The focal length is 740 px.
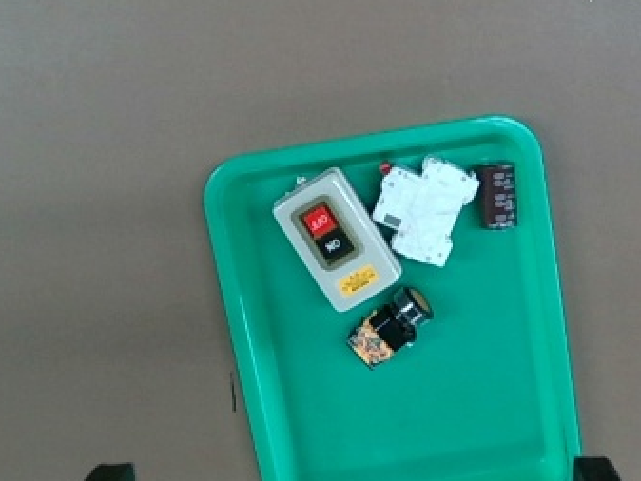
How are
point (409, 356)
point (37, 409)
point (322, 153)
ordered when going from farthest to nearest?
point (37, 409) > point (409, 356) > point (322, 153)

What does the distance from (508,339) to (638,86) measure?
0.233 m

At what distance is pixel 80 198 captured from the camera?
2.050 feet

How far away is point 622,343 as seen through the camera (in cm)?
60.7

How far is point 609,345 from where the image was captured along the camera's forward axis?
608mm

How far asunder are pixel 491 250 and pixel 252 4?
27.4 cm

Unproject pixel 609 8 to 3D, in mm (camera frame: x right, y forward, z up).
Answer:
(227, 548, 183)

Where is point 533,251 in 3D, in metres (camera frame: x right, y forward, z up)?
(0.173, 0.586, -0.009)

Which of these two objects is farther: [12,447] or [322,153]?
[12,447]

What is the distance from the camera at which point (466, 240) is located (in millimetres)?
596

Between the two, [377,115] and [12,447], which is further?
[12,447]

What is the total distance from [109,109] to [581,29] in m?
0.381

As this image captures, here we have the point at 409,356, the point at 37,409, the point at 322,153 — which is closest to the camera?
the point at 322,153

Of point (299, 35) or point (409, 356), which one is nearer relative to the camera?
point (299, 35)

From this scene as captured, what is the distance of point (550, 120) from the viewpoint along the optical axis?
0.572m

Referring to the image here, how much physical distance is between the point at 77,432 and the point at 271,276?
0.223m

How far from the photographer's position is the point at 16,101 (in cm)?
61.2

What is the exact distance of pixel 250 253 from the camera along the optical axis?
60.7 centimetres

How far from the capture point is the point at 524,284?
1.966ft

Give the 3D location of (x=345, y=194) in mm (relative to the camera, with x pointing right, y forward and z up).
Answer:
(19, 550, 34)

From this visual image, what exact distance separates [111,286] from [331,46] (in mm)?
270

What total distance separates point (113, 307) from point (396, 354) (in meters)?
0.240

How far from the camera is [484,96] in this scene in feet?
1.879
